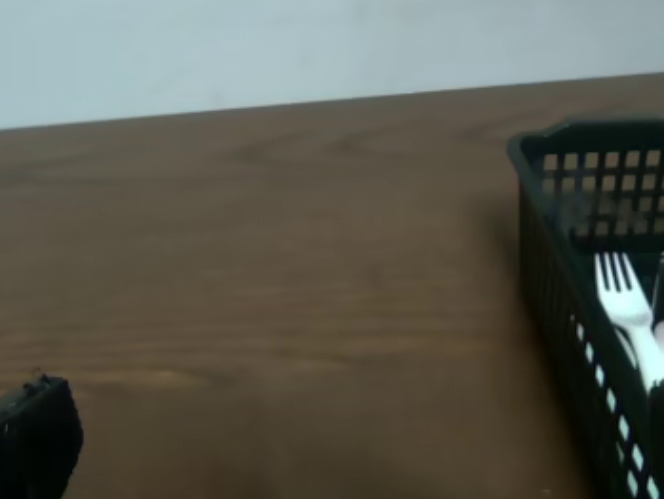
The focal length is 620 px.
To line up with the fork, the gripper must shift right.
In this image, the black basket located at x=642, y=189 sits on the gripper's right.
In the pointing direction, the distance still to close between the jaws and the black basket is twenty-six centimetres.
